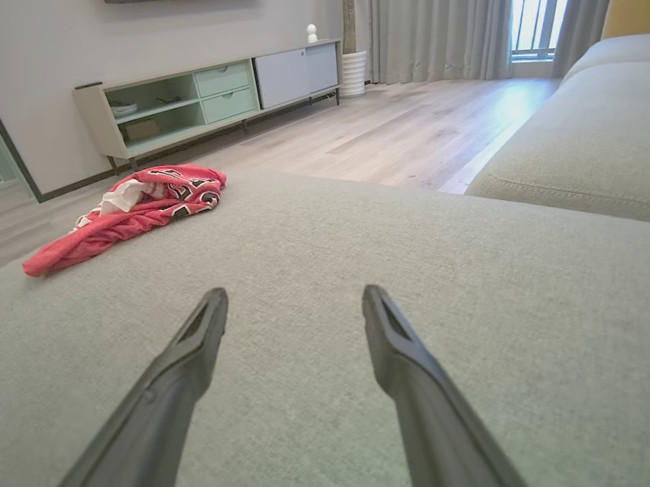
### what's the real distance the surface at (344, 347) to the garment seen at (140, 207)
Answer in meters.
0.31 m

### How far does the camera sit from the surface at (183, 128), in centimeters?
205 cm

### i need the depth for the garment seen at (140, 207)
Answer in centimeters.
38 cm

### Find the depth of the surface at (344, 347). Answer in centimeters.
20 cm

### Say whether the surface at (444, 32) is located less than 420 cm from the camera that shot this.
yes

